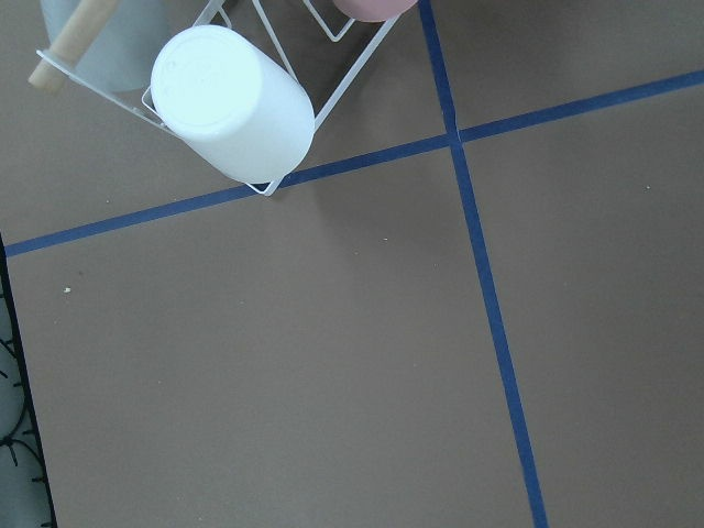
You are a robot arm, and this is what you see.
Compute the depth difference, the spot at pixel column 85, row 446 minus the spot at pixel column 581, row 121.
2 inches
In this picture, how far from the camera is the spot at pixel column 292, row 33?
16 inches
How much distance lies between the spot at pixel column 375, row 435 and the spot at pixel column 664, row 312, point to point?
9 inches
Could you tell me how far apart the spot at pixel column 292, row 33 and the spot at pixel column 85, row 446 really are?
15 inches
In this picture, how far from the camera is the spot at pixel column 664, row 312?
14 inches
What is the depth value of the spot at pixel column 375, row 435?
16 inches
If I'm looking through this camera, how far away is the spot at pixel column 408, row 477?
16 inches
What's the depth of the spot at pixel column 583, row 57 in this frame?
15 inches
